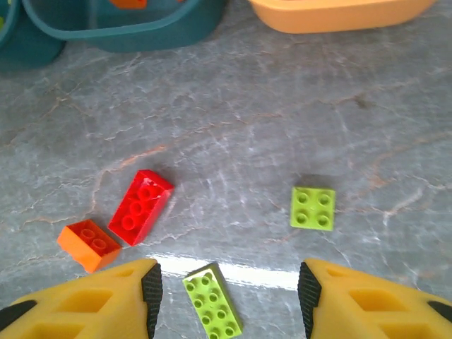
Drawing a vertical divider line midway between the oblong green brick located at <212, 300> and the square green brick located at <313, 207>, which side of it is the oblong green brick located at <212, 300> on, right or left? Left.
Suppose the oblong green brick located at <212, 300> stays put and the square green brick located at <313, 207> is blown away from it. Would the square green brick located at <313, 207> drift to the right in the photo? Yes.
